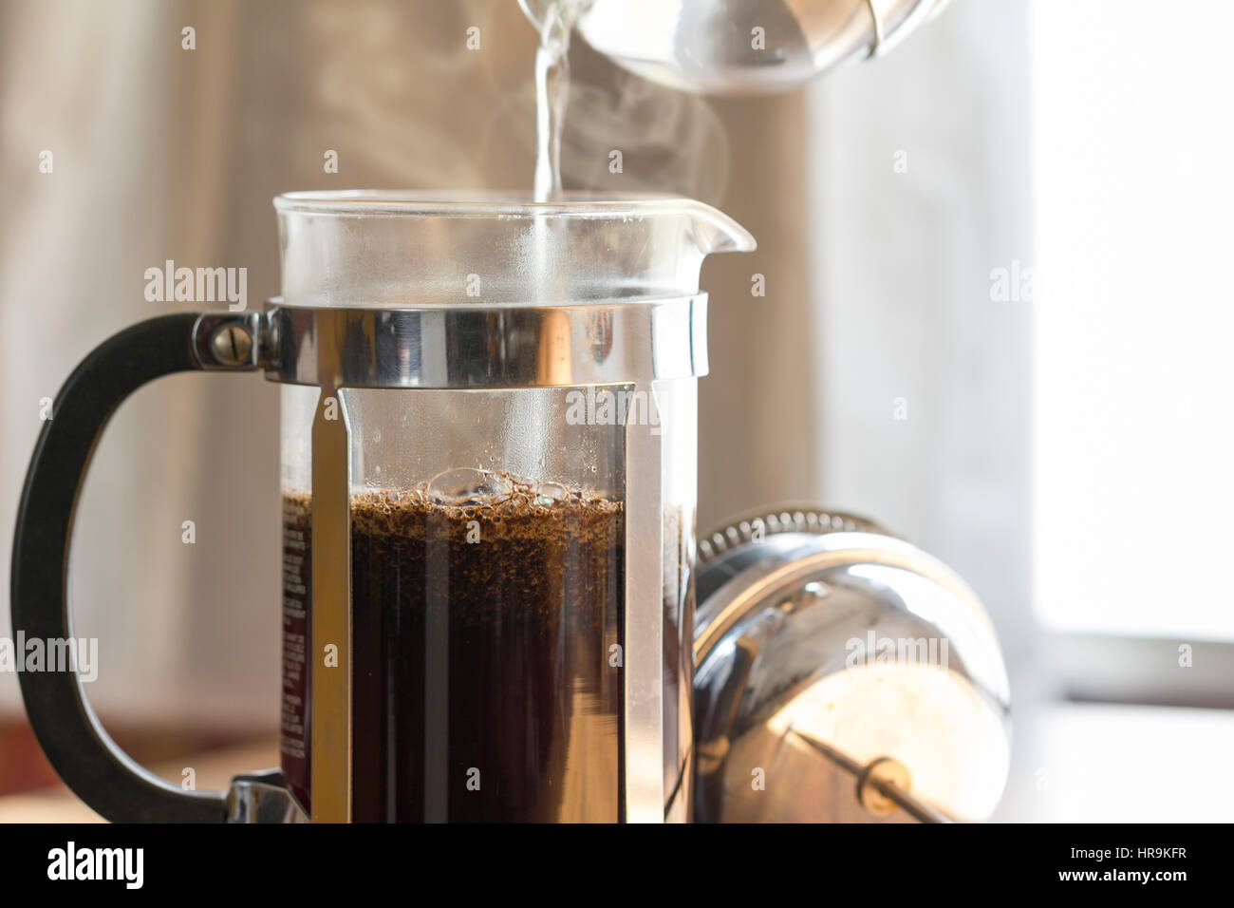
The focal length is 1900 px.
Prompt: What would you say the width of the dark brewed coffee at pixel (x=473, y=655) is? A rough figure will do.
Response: approx. 78 mm

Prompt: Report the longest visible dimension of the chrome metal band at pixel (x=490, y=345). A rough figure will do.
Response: approx. 100 mm

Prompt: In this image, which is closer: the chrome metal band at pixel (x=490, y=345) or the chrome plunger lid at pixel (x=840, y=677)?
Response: the chrome metal band

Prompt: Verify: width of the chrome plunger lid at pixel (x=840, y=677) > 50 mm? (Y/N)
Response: Y

